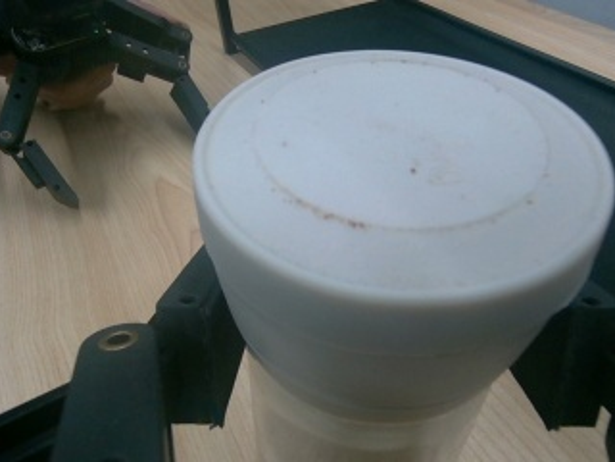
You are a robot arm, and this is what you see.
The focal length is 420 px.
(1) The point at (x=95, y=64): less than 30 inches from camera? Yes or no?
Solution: yes
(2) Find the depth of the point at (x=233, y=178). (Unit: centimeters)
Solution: 6.0 centimeters
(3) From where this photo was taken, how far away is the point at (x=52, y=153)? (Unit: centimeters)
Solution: 30.2 centimeters
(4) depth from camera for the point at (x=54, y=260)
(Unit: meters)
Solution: 0.232 meters
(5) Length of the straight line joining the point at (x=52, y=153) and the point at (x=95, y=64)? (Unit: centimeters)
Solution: 7.3 centimeters
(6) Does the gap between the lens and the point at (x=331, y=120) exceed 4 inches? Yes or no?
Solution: no
